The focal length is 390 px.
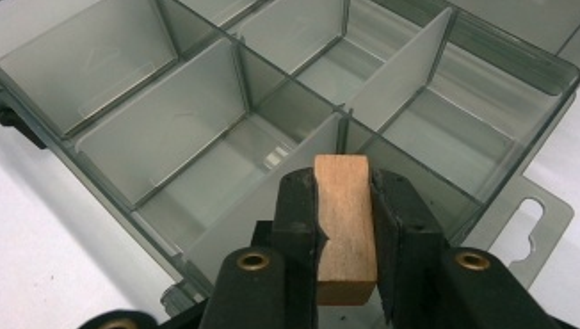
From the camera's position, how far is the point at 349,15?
0.191 meters

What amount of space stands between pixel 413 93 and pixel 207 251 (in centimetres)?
11.4

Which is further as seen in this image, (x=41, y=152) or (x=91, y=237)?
(x=41, y=152)

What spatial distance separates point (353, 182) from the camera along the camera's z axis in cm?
9.1

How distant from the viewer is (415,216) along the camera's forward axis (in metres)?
0.070

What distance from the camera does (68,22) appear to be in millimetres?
140

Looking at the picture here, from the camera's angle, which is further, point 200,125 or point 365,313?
point 200,125

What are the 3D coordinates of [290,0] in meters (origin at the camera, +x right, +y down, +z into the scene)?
(0.001, -0.061, 0.146)

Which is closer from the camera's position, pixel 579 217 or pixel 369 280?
pixel 369 280

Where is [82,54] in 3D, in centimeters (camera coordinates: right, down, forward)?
(-7.8, -4.2, 15.1)

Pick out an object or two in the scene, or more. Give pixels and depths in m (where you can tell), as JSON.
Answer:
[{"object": "small wooden block", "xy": [342, 226], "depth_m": 0.084}, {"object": "smoky clear compartment box", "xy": [226, 89]}]

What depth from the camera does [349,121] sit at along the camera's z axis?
4.53 inches

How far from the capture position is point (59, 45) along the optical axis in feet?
0.467

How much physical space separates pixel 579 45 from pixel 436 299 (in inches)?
7.02

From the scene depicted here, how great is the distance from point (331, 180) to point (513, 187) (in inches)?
2.18

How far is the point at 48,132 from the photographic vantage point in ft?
0.384

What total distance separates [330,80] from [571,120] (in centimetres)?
10.6

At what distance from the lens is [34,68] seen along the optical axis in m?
0.140
